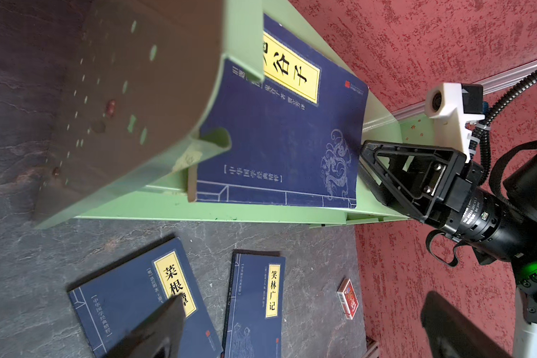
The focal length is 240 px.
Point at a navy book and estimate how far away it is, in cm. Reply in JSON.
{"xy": [293, 119], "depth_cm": 18.7}
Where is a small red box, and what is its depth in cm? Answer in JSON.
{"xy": [346, 292], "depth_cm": 72.2}
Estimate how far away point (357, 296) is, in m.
0.791
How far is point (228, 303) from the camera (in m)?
0.426
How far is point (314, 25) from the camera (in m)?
0.491
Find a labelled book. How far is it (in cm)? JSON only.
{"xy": [253, 329], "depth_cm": 45.0}
